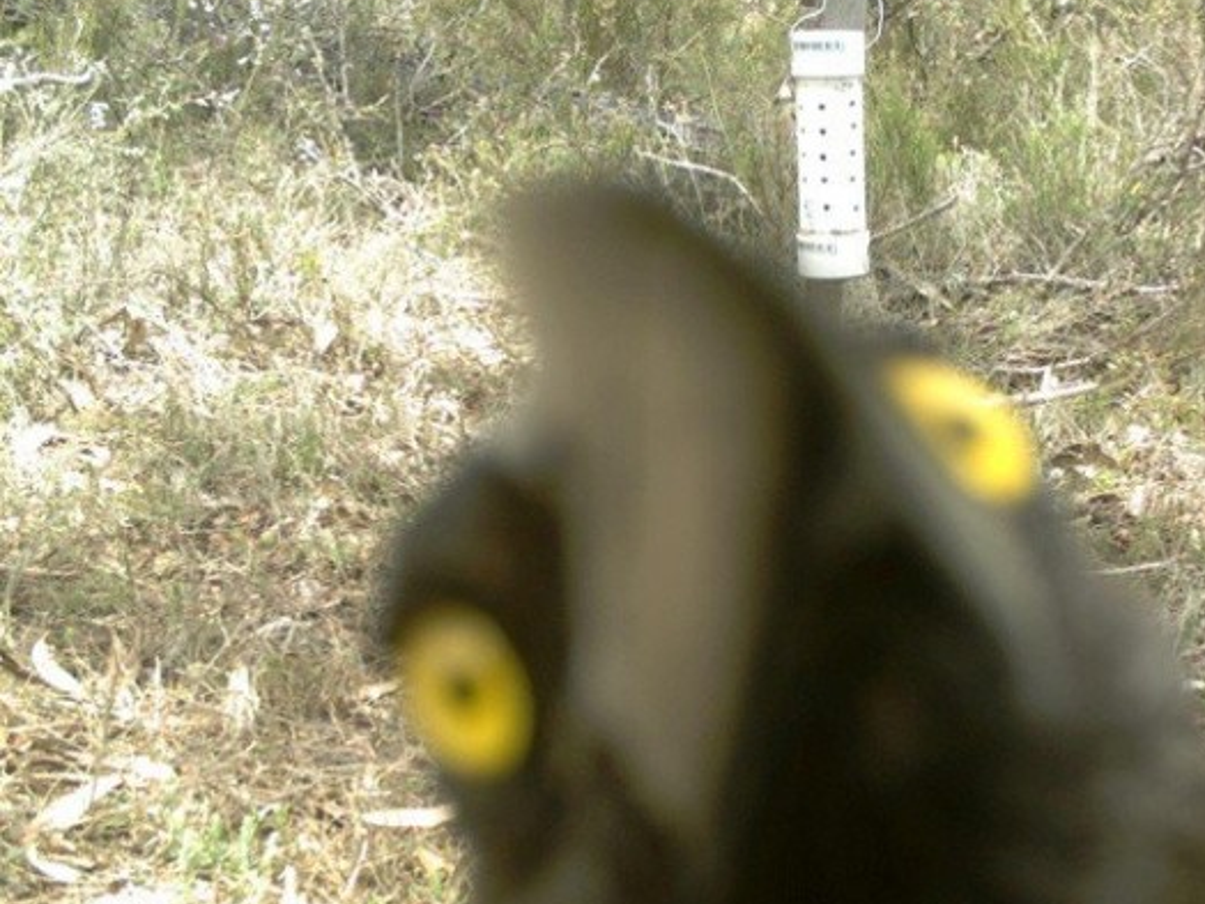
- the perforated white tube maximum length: 0.27 meters
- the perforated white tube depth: 2.16 meters
